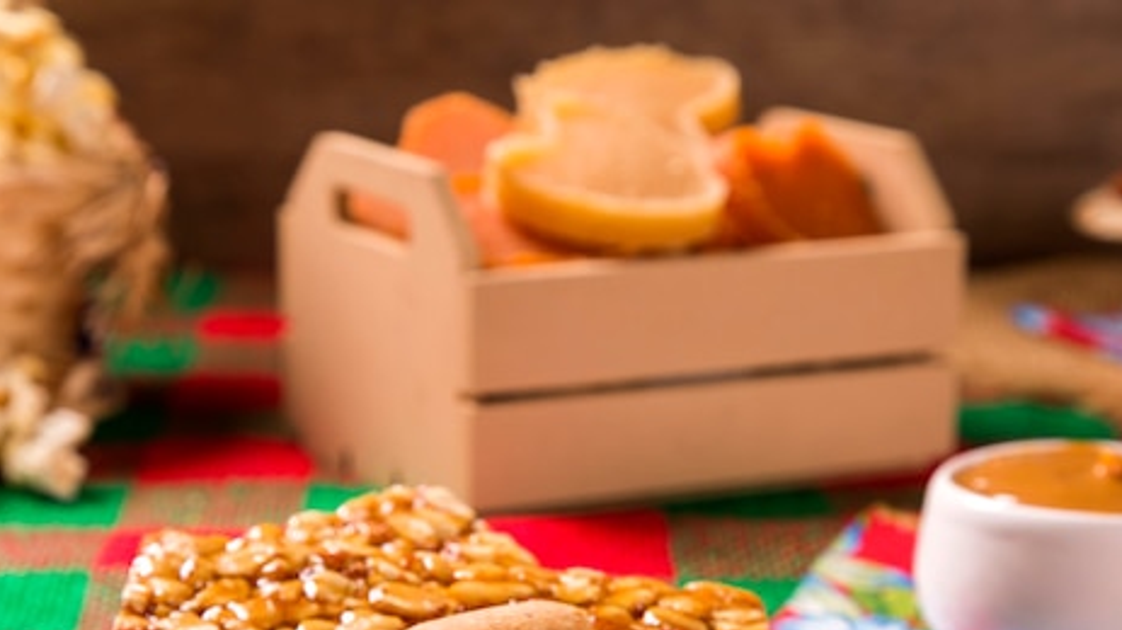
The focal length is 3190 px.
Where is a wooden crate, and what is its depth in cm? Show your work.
Pixel: (614, 342)
Endpoints: (284, 342), (939, 352)
Span in the image = √((939 − 284)² + (352 − 342)²) = 655 px
Actual span ≈ 17.9 cm
Distance = focal length × actual span ÷ span in the image = 3190 × 17.9 ÷ 655 = 87.2 cm
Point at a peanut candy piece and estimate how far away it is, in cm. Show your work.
Pixel: (379, 597)
Endpoints: (122, 602), (762, 602)
Span in the image = 762 − 122 = 640 px
Actual span ≈ 12.4 cm
Distance = focal length × actual span ÷ span in the image = 3190 × 12.4 ÷ 640 = 61.8 cm
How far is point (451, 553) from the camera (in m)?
0.64
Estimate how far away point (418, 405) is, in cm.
85.8
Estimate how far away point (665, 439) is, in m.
0.87
